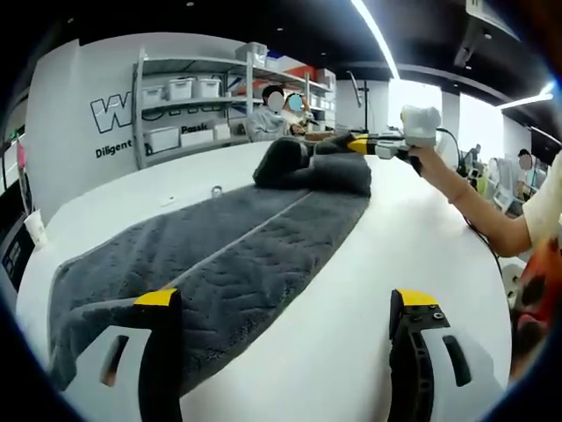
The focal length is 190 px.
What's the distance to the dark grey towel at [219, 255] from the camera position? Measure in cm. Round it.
18 cm, roughly.
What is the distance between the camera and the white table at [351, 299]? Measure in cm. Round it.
14 cm.
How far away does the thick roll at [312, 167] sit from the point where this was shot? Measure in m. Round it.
The camera is 0.35 m from the thick roll at [312, 167].
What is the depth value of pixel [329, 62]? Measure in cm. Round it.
366 cm from the camera.
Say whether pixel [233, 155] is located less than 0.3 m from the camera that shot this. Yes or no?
no
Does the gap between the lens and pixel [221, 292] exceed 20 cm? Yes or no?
no
